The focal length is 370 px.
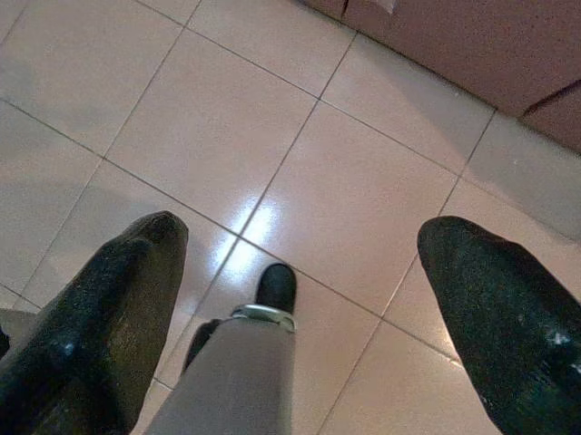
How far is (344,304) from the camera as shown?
0.65 m

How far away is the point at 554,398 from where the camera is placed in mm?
57

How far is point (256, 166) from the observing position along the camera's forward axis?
676 mm

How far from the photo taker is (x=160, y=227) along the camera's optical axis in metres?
0.09

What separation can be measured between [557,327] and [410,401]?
67.1 cm

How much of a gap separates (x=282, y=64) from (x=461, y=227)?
675 mm

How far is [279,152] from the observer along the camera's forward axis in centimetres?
67.6

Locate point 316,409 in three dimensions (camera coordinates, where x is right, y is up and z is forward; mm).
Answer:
(46, -349, 631)

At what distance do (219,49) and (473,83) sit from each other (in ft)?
1.54

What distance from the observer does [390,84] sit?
2.246ft

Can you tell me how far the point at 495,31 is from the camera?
0.47 metres

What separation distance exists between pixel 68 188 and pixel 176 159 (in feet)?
0.72

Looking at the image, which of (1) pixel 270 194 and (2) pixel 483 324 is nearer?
(2) pixel 483 324

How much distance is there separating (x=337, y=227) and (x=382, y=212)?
88 mm

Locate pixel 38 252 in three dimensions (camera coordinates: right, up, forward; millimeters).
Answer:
(-479, -79, 682)

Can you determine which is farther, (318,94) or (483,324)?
(318,94)

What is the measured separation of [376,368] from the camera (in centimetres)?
63.5

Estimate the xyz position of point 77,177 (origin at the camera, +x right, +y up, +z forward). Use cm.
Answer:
(-41.1, 6.6, 69.4)

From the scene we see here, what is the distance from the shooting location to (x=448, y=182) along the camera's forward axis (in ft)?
2.16

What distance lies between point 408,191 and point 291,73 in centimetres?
31.5
